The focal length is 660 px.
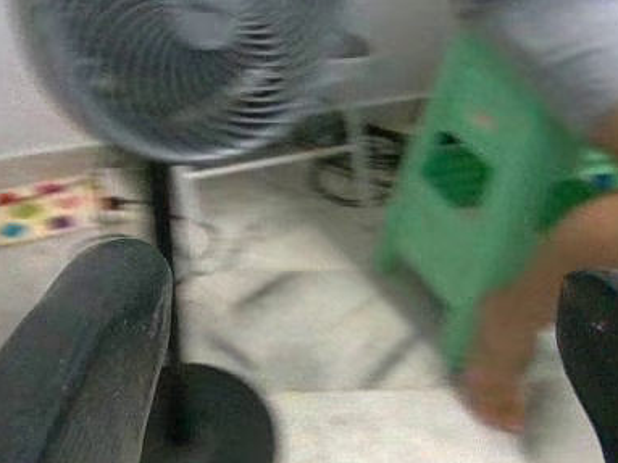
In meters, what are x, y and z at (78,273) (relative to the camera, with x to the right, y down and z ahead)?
(-0.030, 0.005, 0.085)

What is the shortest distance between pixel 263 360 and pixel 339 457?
0.695ft

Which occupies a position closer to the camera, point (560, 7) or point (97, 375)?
point (97, 375)

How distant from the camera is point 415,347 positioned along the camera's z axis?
116.1 centimetres

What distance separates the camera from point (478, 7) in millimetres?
900

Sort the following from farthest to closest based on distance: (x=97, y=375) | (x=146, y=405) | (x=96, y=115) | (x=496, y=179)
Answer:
(x=496, y=179) → (x=96, y=115) → (x=146, y=405) → (x=97, y=375)

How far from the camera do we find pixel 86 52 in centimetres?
48.3

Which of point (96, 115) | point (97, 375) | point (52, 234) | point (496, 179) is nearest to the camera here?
point (97, 375)

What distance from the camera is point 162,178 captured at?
692mm

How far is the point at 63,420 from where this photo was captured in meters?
0.061

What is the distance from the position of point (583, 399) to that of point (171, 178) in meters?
0.636

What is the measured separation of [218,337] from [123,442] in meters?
1.055

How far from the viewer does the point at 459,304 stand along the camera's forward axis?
108.5 cm

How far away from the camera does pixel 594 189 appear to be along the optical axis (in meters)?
0.991

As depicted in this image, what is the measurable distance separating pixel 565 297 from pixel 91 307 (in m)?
0.070

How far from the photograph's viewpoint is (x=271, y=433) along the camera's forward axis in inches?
37.95

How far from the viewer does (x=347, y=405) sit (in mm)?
1038

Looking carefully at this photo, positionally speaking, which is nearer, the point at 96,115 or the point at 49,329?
the point at 49,329

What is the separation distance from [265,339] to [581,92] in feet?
2.075

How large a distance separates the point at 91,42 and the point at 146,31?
4.2 centimetres

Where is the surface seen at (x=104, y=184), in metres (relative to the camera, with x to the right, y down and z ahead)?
(-0.436, -0.100, 1.420)

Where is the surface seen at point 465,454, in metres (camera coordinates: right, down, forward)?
(0.240, 0.340, 0.995)
